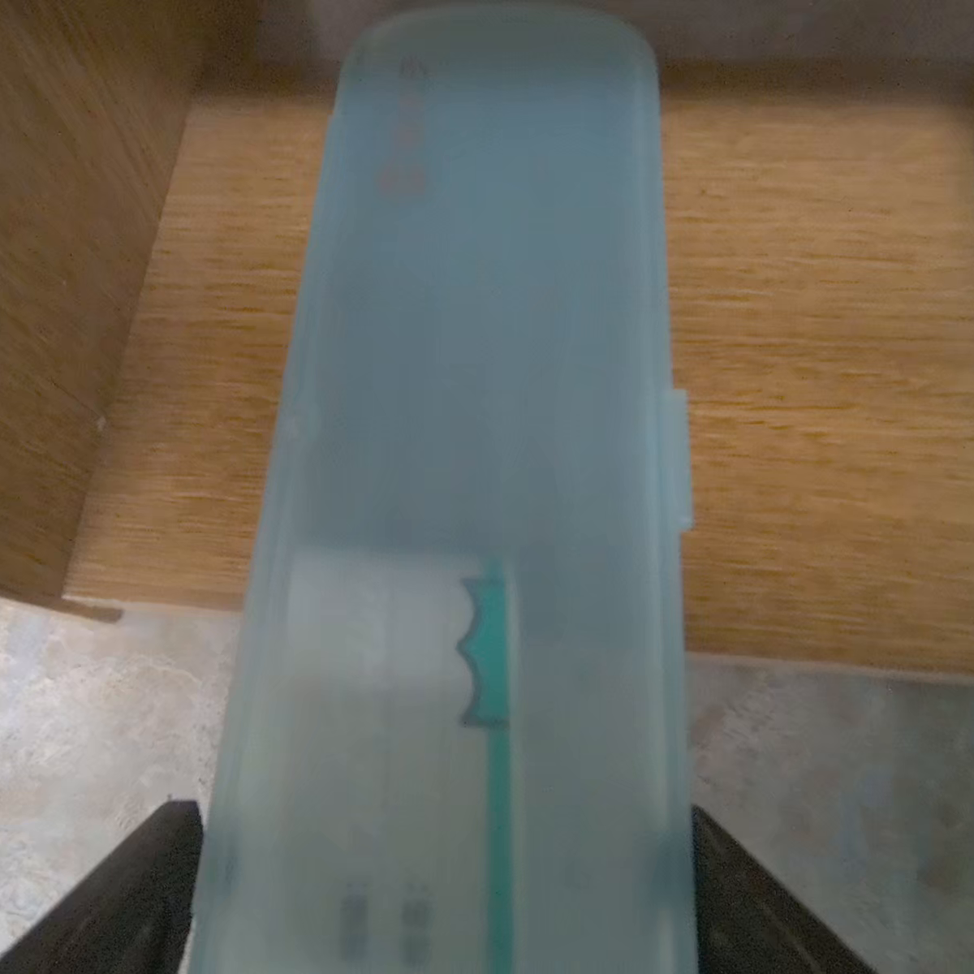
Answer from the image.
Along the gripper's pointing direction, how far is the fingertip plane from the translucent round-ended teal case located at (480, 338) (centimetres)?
The translucent round-ended teal case located at (480, 338) is 5.2 cm ahead.
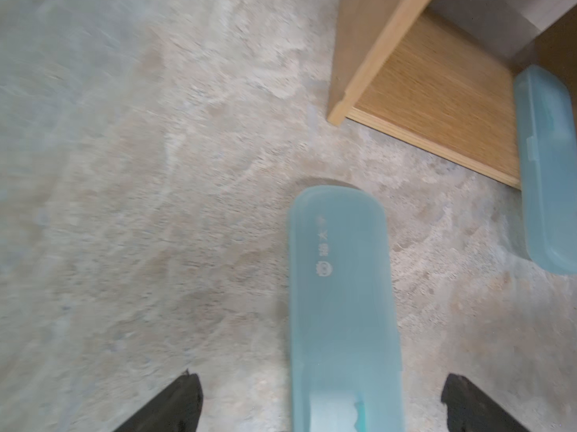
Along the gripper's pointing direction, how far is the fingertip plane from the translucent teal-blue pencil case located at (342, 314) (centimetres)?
The translucent teal-blue pencil case located at (342, 314) is 7.8 cm ahead.
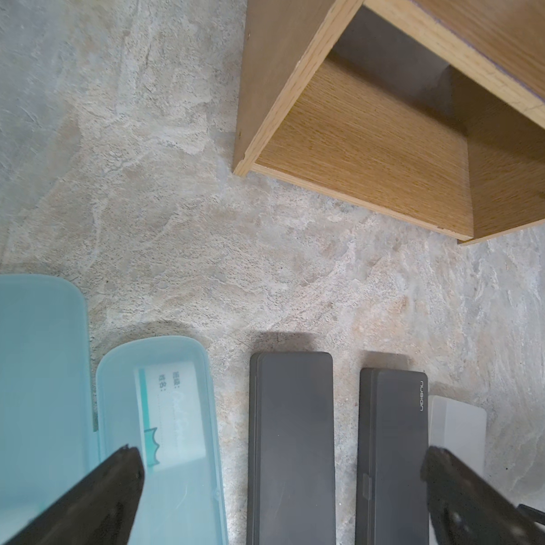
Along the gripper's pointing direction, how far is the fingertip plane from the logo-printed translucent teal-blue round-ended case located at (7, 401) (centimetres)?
The logo-printed translucent teal-blue round-ended case located at (7, 401) is 6.3 cm ahead.
